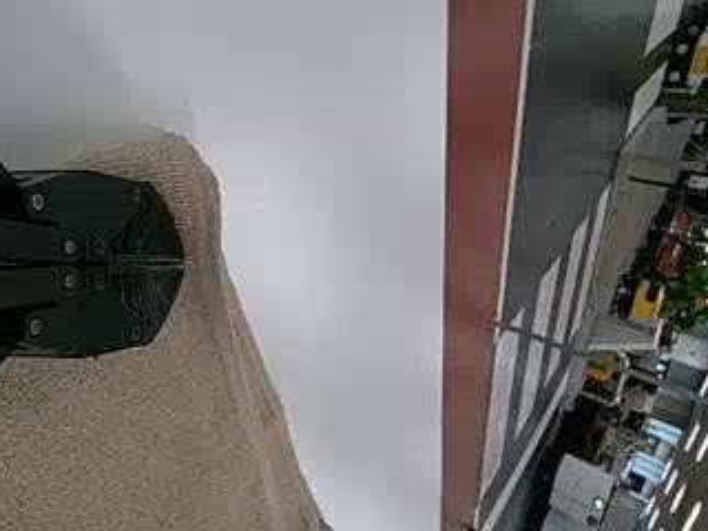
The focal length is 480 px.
The depth of the point at (x=638, y=89) is 18.8 ft.
Checking the point at (x=253, y=191) against the point at (x=470, y=248), the farther from the camera turns out to be the point at (x=470, y=248).
Checking the point at (x=576, y=501) against the point at (x=514, y=282), the farther from the camera turns out to be the point at (x=576, y=501).
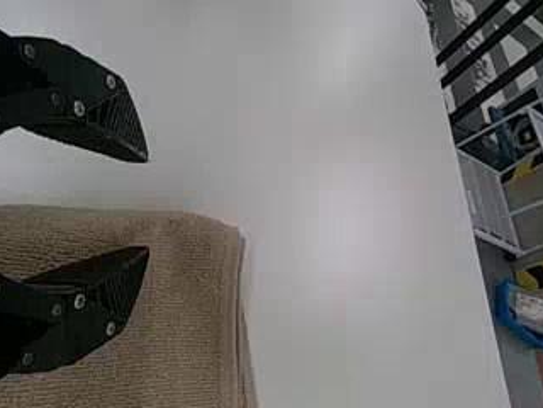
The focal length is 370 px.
The depth of the soft brown towel at (x=192, y=339) is 0.7 ft.
Checking the point at (x=255, y=269) against the point at (x=494, y=303), the farther from the camera turns out to be the point at (x=494, y=303).
Checking the point at (x=99, y=36) against the point at (x=531, y=90), the farther from the camera turns out to be the point at (x=531, y=90).
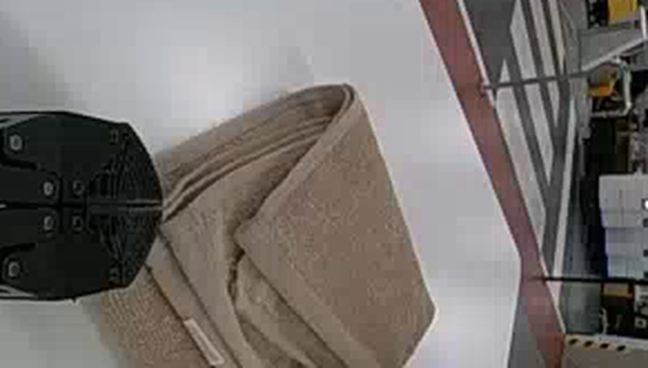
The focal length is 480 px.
The depth of the towel at (x=341, y=250) is 1.0 ft.
Checking the point at (x=519, y=186) against the point at (x=183, y=52), the farther from the camera turns out to be the point at (x=519, y=186).
Checking the point at (x=597, y=355) against the point at (x=114, y=110), the farther from the camera turns out to be the point at (x=597, y=355).
